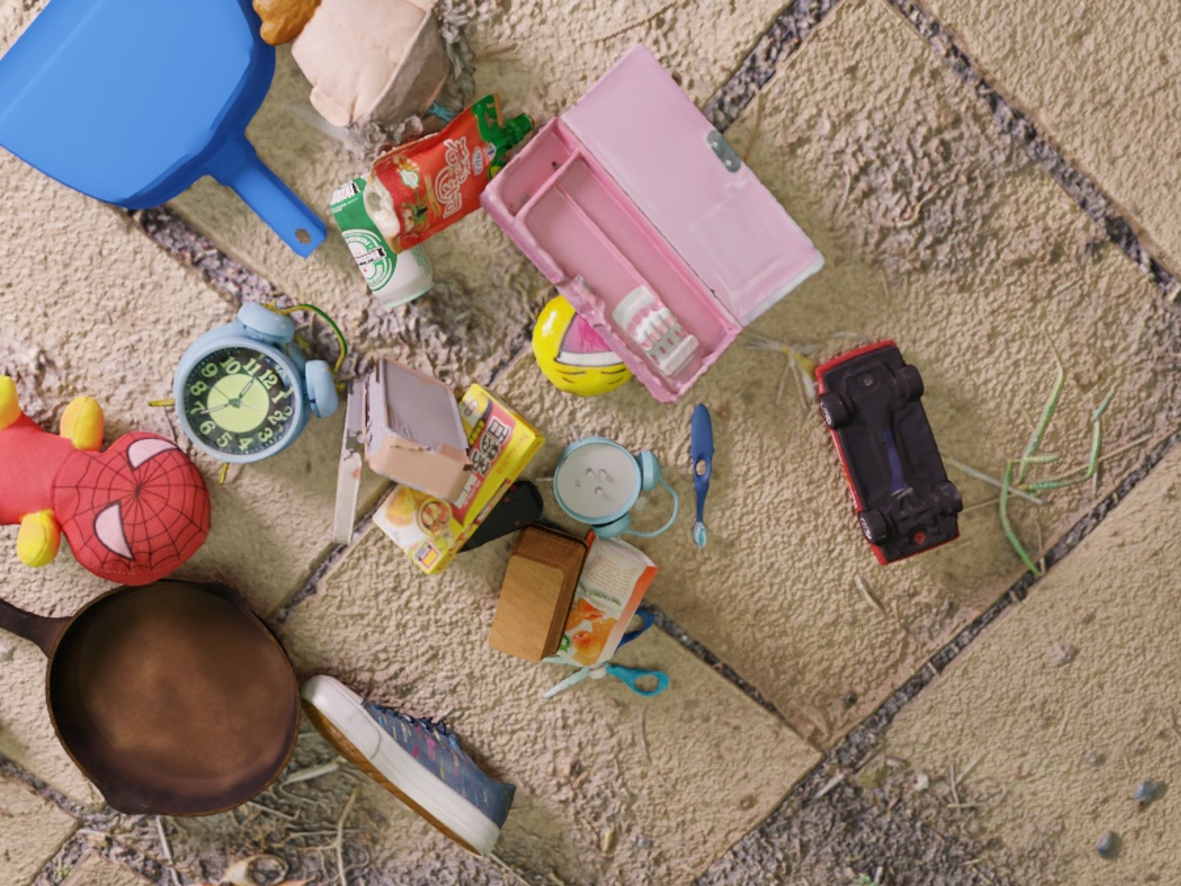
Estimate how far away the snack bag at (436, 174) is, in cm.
92.6
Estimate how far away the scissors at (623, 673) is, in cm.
110.7
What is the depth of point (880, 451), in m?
1.005
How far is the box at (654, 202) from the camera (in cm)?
95.3
